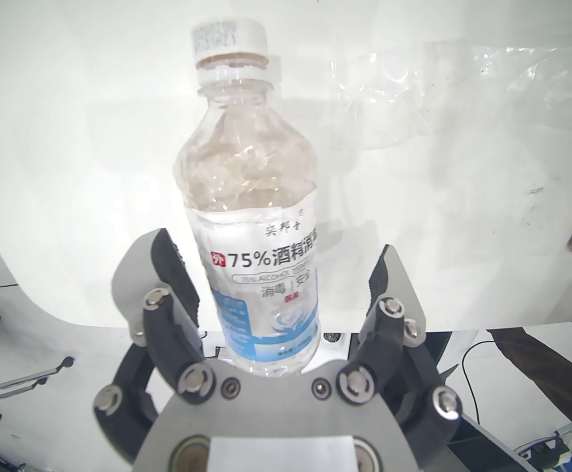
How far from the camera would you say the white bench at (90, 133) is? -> about 12.3 cm
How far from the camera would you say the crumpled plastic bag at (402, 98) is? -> about 11.5 cm
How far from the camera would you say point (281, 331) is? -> about 10.4 cm
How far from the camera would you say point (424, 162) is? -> about 13.2 cm
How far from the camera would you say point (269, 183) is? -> about 7.8 cm
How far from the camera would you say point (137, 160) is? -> about 13.1 cm
